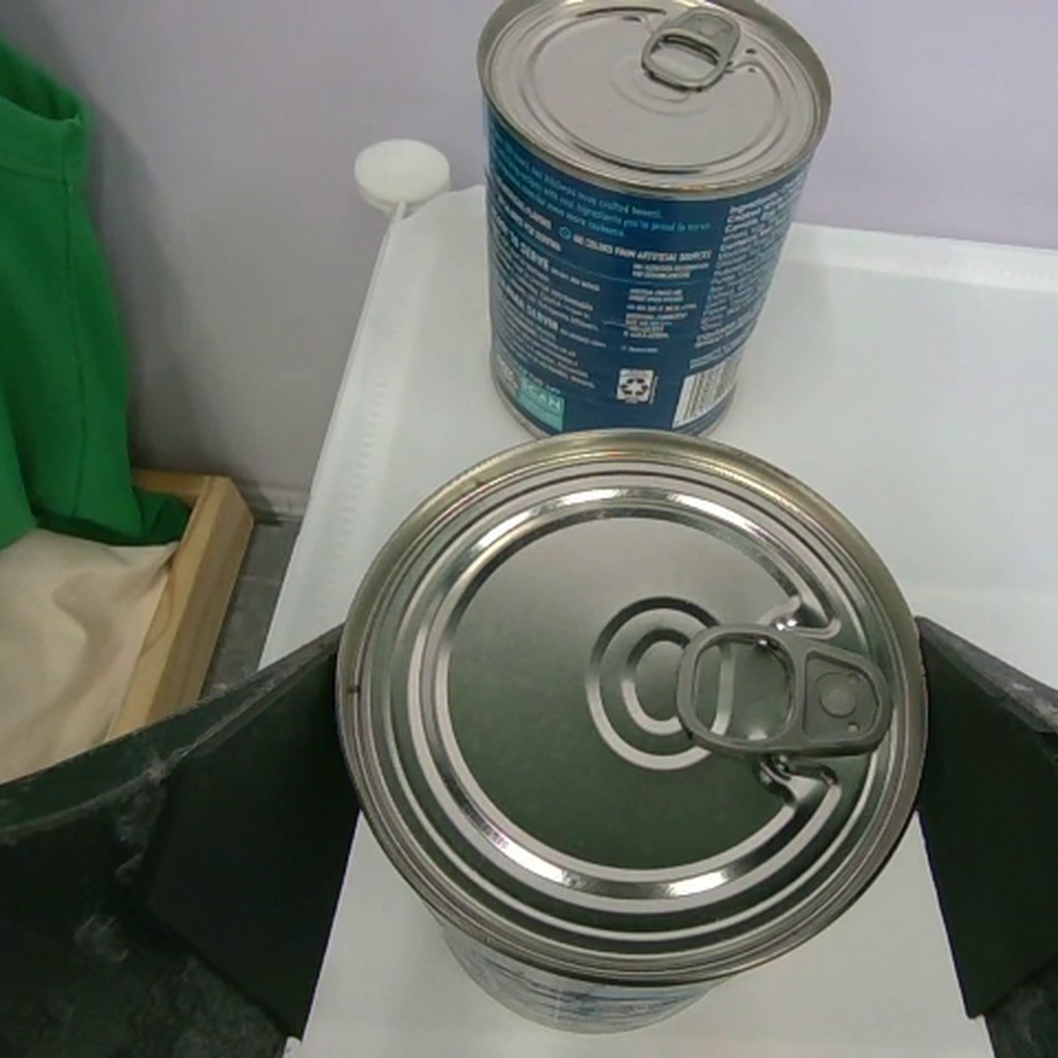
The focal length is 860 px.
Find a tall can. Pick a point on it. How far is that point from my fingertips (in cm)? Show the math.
Where the fingertips would meet: at (636, 639), depth ≈ 14.9 cm
Tall can: at (653, 126), depth ≈ 20.3 cm
Forward = object depth − fingertip depth = 20.3 − 14.9 = 5.4 cm
Right of the fingertips ≈ 0.3 cm
Down from the fingertips ≈ -11.4 cm
Distance = √(forward² + right² + down²) = √(5.4² + 0.3² + (-11.4)²) = 12.6 cm
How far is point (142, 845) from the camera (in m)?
0.077
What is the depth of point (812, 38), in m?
0.317
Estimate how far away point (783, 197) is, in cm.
20.6
